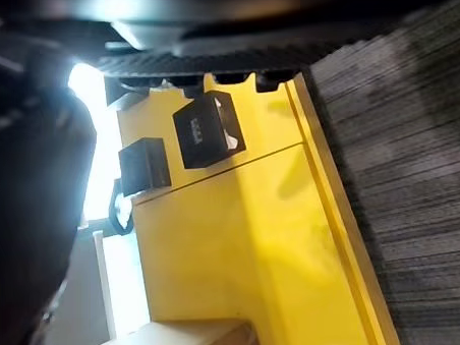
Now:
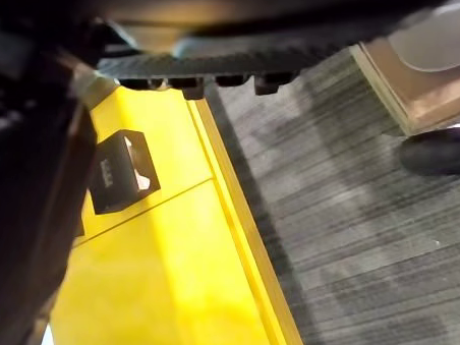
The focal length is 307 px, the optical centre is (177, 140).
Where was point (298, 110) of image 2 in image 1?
[400, 73]
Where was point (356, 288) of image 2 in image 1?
[447, 265]
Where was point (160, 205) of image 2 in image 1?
[247, 163]
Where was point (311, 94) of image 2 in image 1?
[418, 55]
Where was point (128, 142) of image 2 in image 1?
[218, 103]
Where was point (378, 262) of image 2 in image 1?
out of view
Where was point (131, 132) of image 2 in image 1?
[221, 93]
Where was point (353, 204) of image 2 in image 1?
[455, 179]
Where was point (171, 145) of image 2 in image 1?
[260, 107]
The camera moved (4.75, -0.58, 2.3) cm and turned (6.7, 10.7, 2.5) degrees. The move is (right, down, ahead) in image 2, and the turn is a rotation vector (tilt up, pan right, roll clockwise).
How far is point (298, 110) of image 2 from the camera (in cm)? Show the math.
Match in image 1: (400, 73)
Lens distortion: small
With the camera's turn undone = (400, 73) rotated by (-6.7, -10.7, -2.5) degrees = (317, 108)
Shift in x = 317 - 298 = 19 px
Pixels from centre = 317 - 177 = 140 px
Depth = (focal length × move right - pixels from centre × move ahead) / shift = (307 × 4.75 - 140 × 2.3) / 19 = (1458.25 - 322) / 19 = 1136.25 / 19 = 59.8 cm
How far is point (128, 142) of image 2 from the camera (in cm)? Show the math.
Match in image 1: (218, 103)
Lens distortion: small
With the camera's turn undone = (218, 103) rotated by (-6.7, -10.7, -2.5) degrees = (159, 139)
Shift in x = 159 - 128 = 31 px
Pixels from centre = 159 - 177 = -18 px
Depth = (focal length × move right - pixels from centre × move ahead) / shift = (307 × 4.75 - (-18) × 2.3) / 31 = (1458.25 - (-41.4)) / 31 = 1499.65 / 31 = 48.4 cm
